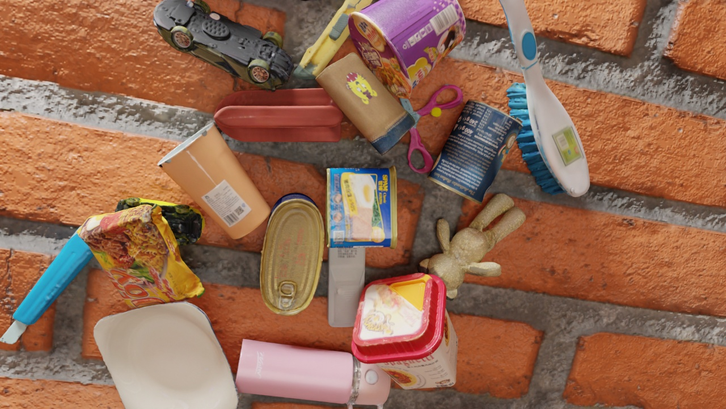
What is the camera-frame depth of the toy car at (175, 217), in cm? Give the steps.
Edge pixels: (120, 200), (197, 241)
Real size parallel to the image plane ~ 10.5 cm
Size in the image = sqrt((197 - 120)**2 + (241 - 200)**2) = 87 px
Focal length ~ 520 px
Distance = focal length * real size / size in the image = 520 * 10.5 / 87 = 62.8 cm
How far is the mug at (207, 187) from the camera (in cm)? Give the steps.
Edge pixels: (184, 140), (252, 231)
Real size parallel to the image plane ~ 13.2 cm
Size in the image = sqrt((252 - 184)**2 + (231 - 140)**2) = 114 px
Distance = focal length * real size / size in the image = 520 * 13.2 / 114 = 60.2 cm
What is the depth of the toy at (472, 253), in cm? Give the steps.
Edge pixels: (420, 270), (525, 216)
Real size parallel to the image plane ~ 15.4 cm
Size in the image = sqrt((525 - 420)**2 + (270 - 216)**2) = 118 px
Distance = focal length * real size / size in the image = 520 * 15.4 / 118 = 67.9 cm
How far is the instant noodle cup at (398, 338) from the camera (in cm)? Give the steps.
Edge pixels: (407, 274), (407, 389)
Real size parallel to the image plane ~ 14.4 cm
Size in the image = 389 - 274 = 115 px
Distance = focal length * real size / size in the image = 520 * 14.4 / 115 = 65.1 cm
